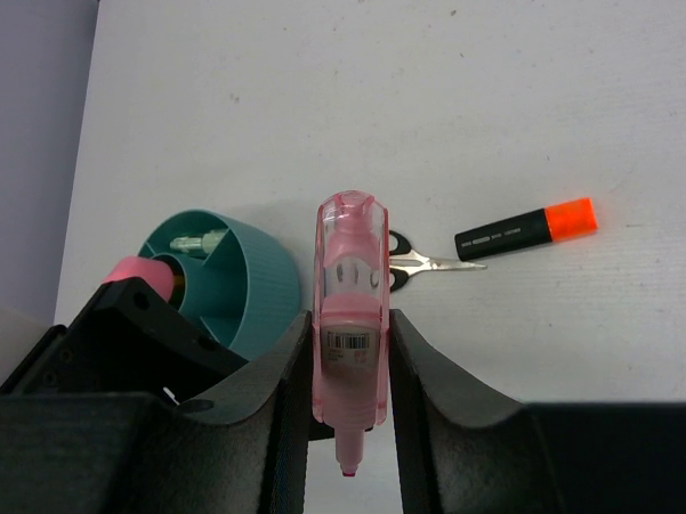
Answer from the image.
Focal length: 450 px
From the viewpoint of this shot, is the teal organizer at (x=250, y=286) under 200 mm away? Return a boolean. false
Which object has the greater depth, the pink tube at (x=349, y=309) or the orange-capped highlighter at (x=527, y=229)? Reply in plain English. The orange-capped highlighter is further.
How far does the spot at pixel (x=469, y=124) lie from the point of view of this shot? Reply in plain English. Its depth is about 393 mm.
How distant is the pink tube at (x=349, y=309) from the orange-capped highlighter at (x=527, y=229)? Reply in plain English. That's roughly 253 mm.
